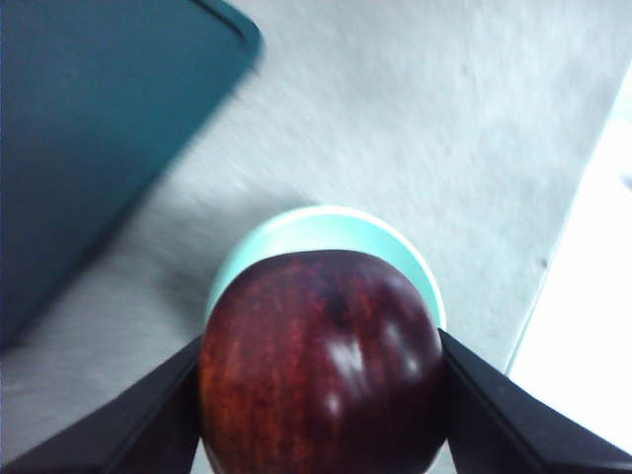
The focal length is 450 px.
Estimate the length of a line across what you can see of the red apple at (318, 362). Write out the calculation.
Real span ≈ 5.4 cm
Edge pixels: (199, 362), (442, 362)
Apparent span = 442 − 199 = 243 px
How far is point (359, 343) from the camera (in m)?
0.091
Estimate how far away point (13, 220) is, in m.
0.248
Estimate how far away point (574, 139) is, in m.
0.364
